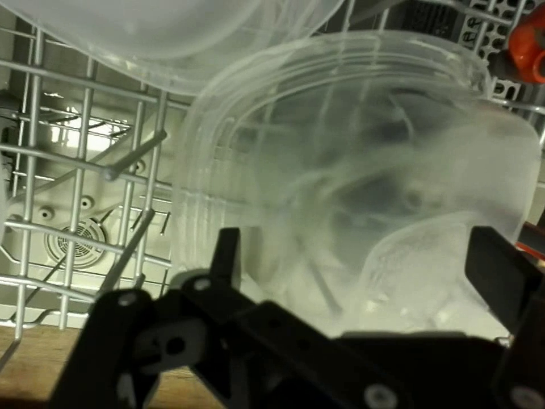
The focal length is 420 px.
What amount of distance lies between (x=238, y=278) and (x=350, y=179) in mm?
58

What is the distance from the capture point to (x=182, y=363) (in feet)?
0.38

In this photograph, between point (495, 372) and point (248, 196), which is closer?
point (495, 372)

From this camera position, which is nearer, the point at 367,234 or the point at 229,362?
the point at 229,362

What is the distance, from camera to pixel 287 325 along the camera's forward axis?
9.1cm

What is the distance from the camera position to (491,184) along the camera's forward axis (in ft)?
0.53

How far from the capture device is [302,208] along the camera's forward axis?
0.541 feet

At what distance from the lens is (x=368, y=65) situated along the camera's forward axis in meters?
0.17

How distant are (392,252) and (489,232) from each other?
3.5cm

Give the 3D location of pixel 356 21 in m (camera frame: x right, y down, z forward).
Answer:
(0.042, -0.092, 0.208)

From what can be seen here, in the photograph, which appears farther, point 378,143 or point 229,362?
point 378,143

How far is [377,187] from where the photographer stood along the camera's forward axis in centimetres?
16.1

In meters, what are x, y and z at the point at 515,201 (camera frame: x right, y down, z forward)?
(0.096, -0.001, 0.162)

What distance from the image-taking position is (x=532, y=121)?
23.0 centimetres

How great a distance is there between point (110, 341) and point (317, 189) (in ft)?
0.32

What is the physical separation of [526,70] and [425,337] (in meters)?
0.17

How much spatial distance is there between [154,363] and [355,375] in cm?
6.2

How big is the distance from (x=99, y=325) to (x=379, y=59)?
0.470 ft

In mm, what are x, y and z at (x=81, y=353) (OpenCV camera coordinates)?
(-40, 32, 89)

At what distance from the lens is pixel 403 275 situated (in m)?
0.17

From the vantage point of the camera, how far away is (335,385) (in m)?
0.07
